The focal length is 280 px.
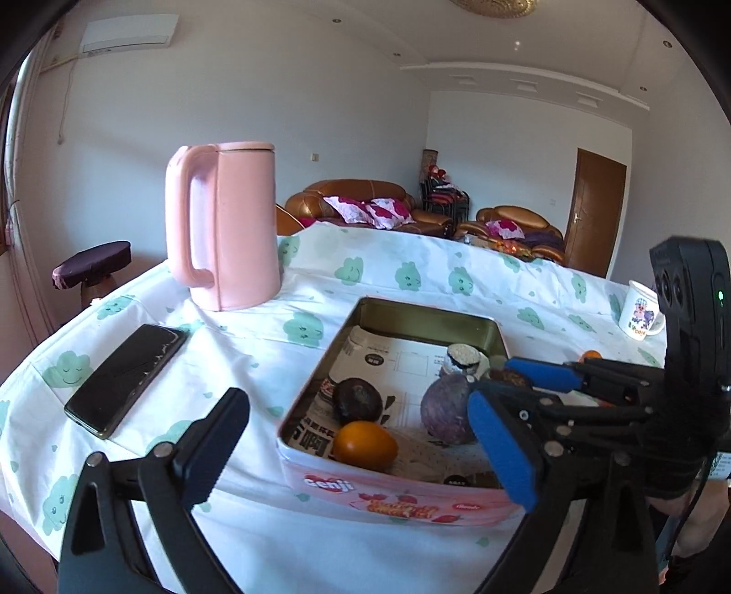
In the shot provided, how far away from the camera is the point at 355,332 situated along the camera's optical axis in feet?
0.987

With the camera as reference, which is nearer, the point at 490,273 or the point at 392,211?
the point at 490,273

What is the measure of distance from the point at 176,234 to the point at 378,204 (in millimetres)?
2954

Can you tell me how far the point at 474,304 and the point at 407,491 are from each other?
13.38 inches

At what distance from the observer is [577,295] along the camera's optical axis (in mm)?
440

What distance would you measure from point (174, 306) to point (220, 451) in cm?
33.8

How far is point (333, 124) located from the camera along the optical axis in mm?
2660

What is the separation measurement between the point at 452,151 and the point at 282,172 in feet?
10.276

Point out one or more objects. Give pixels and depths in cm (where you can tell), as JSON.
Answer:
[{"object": "orange fruit", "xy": [363, 446], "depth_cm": 15.1}, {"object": "purple round fruit", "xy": [446, 414], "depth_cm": 16.3}, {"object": "black phone", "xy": [126, 377], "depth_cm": 19.2}, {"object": "white mug", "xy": [640, 311]}, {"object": "pink tin tray", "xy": [402, 496], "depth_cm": 11.9}, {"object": "pink kettle", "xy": [224, 224], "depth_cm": 29.6}]

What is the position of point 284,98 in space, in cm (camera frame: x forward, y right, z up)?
(208.0, -71.8, 209.4)

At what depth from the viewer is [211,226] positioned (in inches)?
11.39

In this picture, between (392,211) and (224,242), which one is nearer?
(224,242)

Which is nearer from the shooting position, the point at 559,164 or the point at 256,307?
the point at 256,307

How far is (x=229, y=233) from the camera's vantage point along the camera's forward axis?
11.99 inches

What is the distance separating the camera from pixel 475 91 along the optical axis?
3265 mm

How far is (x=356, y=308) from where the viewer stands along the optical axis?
0.899ft

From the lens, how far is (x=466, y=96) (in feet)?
11.195

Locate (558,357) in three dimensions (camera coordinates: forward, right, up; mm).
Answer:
(288, 259, -58)
